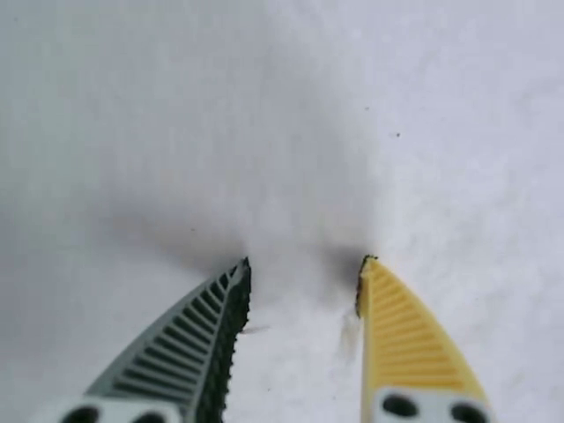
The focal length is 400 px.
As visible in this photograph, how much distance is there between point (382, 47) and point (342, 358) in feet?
0.355

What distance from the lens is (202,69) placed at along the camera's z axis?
125 millimetres

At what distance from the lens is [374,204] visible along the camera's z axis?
0.135 meters

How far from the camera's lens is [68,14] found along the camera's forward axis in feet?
0.396

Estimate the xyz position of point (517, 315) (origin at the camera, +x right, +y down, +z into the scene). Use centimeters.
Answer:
(8.5, 3.7, 14.5)

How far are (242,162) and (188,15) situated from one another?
0.047 meters

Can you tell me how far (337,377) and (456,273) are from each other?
58 mm

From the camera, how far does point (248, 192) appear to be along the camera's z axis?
134 millimetres

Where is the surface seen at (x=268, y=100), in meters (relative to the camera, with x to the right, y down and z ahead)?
(-0.005, -0.036, 0.128)

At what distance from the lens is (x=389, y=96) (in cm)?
12.8

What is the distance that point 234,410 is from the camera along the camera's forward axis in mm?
151

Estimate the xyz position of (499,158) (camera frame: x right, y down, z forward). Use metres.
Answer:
(0.072, -0.018, 0.133)

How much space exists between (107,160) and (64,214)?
0.024 m

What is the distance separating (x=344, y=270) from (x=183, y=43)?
0.091 meters

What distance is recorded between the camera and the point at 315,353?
147 mm

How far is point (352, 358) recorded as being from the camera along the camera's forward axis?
0.147 m

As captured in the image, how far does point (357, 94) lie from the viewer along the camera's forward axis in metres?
0.128

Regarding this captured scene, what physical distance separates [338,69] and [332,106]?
0.011 metres
